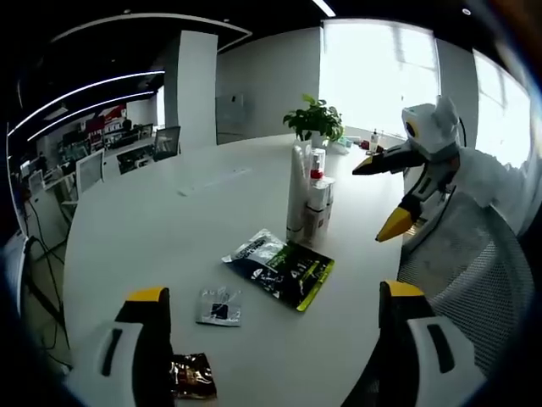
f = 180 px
* **the round white table near <152, 213> distance to camera:** 41.0 cm
* **camera range to the potted plant near <314, 119>:** 98.0 cm
* **closer to viewer point <331, 220> vs the red pump near <318, 165>:** the red pump near <318, 165>
* **point <325, 216> depth (from camera):** 30.9 cm
* **farthest of point <223, 259> and point <320, 87>:** point <320, 87>
* **which nearer point <193, 64> or the tall white tube near <295, 191>:** the tall white tube near <295, 191>
